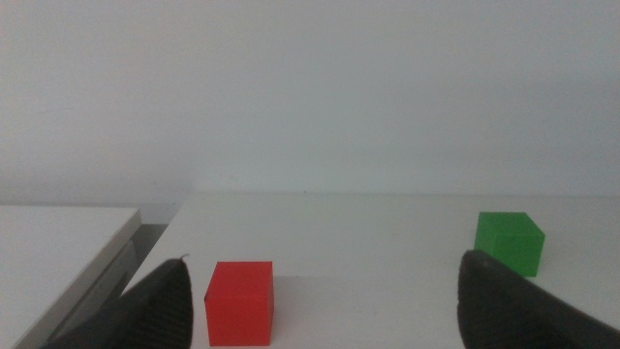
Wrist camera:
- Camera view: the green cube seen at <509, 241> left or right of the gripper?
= right
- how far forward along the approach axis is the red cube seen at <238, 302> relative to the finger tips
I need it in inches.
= 7.3
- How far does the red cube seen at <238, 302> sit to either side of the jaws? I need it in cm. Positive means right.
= -6.1
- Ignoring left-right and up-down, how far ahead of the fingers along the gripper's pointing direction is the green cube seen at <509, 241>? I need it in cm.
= 28.2
